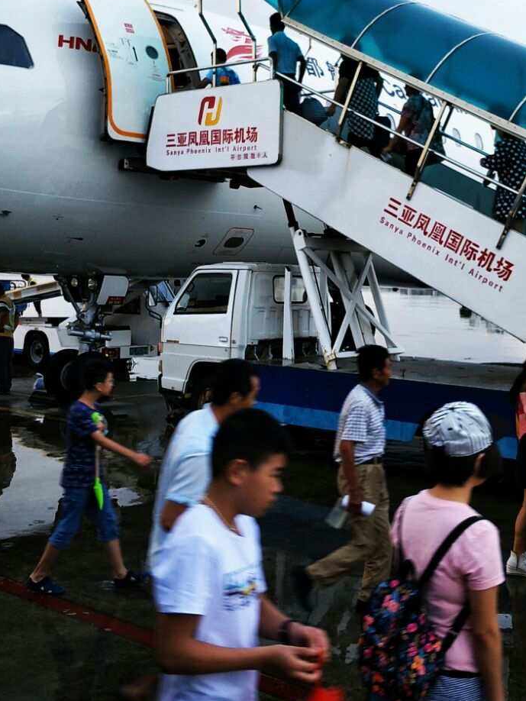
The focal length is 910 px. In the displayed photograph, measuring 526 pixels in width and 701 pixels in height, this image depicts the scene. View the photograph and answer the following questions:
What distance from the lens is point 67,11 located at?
11488 millimetres

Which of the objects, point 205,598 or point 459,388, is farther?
point 459,388

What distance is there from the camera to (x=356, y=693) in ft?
15.4

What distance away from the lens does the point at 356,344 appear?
1128 centimetres

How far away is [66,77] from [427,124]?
4.58m

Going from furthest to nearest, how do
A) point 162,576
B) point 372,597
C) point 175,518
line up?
point 175,518 → point 372,597 → point 162,576

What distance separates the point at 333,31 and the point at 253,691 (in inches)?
314

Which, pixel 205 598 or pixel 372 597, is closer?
pixel 205 598

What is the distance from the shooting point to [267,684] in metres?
4.85

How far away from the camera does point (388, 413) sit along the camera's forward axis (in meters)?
9.09

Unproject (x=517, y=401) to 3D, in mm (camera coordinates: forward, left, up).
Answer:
(6261, -1777, -354)

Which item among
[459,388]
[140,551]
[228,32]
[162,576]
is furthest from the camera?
[228,32]

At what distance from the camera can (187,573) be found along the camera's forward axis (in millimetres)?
2267

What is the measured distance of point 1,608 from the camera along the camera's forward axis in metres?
5.81

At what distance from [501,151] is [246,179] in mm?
4379

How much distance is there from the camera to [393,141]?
30.1 feet

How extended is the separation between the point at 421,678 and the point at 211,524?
2.64 ft

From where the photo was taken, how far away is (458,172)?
32.4 ft

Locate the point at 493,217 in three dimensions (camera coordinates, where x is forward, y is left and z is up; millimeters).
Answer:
(8526, -2212, 1279)

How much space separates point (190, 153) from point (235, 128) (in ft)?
2.84

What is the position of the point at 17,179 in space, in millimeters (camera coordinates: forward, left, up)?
(10711, 2868, 2012)

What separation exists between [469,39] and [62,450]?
626cm

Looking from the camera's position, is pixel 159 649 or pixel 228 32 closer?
pixel 159 649
